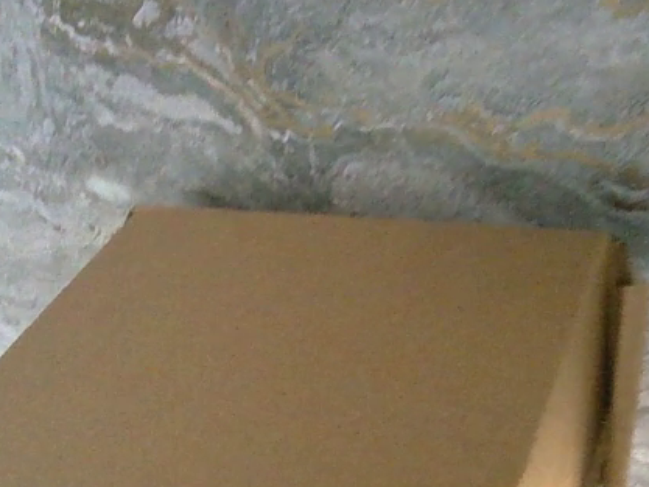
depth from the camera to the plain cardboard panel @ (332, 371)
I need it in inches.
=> 6.4 in
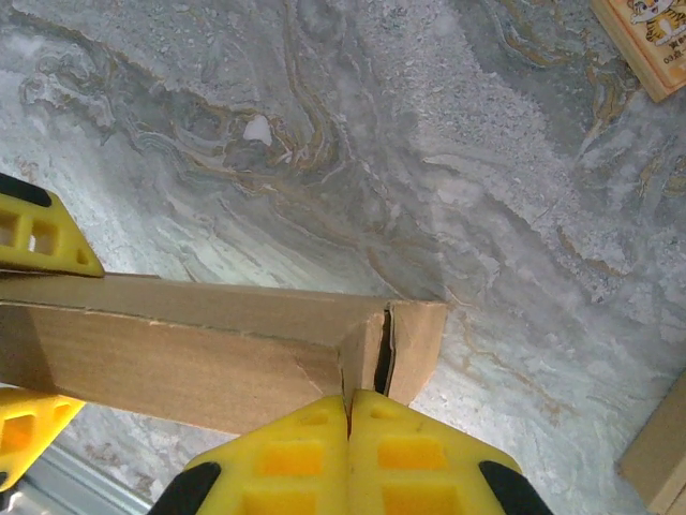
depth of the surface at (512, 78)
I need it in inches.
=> 8.7 in
